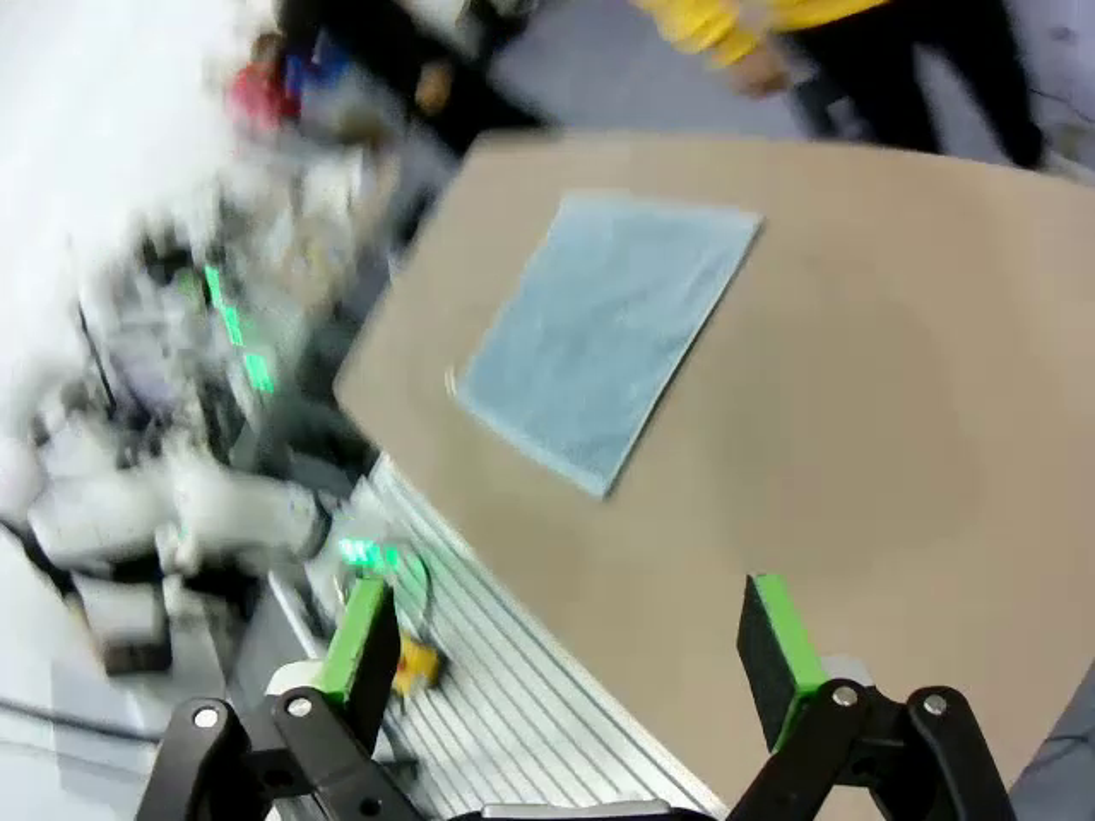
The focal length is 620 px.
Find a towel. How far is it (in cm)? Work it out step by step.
Position in the image: (608, 327)
Endpoints: (523, 452), (668, 203)
Span in pixels = √((668 − 523)² + (452 − 203)²) = 288 px
Actual span ≈ 34.7 cm
Depth = focal length × actual span / span in pixels = 620 × 34.7 / 288 = 74.7 cm
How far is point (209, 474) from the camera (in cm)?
89.9
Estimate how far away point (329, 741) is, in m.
0.08
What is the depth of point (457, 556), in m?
0.95
